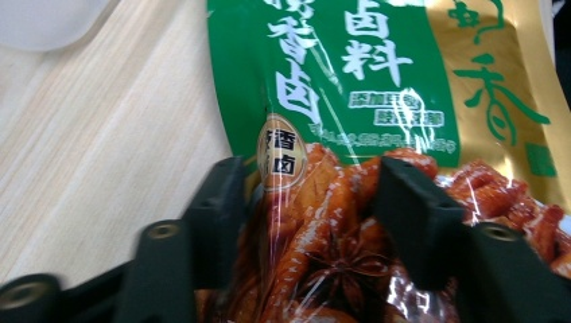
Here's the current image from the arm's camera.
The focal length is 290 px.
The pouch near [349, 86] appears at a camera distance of 12.0cm.
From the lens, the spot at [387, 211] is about 8.3cm away.
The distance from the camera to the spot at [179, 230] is 6.4cm.
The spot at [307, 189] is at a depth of 8.6cm.
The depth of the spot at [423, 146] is 10.1cm.
